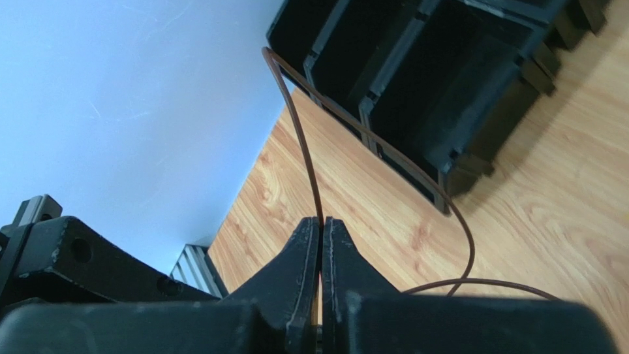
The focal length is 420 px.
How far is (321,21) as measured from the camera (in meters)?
0.620

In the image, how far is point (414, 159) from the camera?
18.32 inches

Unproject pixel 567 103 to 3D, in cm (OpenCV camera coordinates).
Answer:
(22.4, -6.5, 36.7)

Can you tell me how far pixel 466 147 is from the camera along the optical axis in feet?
1.141

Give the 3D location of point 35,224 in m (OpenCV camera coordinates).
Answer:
(-0.086, 0.015, 0.129)

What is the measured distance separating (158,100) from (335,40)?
286mm

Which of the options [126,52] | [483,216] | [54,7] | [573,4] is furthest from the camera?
[126,52]

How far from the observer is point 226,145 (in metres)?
0.718

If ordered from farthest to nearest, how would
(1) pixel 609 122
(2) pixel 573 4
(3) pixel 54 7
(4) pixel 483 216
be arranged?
(3) pixel 54 7 → (4) pixel 483 216 → (1) pixel 609 122 → (2) pixel 573 4

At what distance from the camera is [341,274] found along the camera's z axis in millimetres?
88

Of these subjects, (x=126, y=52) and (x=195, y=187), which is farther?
(x=195, y=187)

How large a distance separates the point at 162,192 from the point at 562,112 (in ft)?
1.954

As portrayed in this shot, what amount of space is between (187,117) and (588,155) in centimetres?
53.5

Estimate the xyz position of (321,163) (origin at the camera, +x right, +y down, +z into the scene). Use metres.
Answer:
(0.010, -0.018, 0.581)

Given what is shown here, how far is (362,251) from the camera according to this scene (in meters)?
0.501

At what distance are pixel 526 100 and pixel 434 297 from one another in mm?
389

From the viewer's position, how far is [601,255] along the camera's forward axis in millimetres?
327

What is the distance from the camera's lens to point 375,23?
1.701 feet

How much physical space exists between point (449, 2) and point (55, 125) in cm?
52.4

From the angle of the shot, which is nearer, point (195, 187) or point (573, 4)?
point (573, 4)

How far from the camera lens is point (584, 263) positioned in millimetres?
335

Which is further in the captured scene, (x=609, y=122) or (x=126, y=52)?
(x=126, y=52)

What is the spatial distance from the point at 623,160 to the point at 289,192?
0.407 m
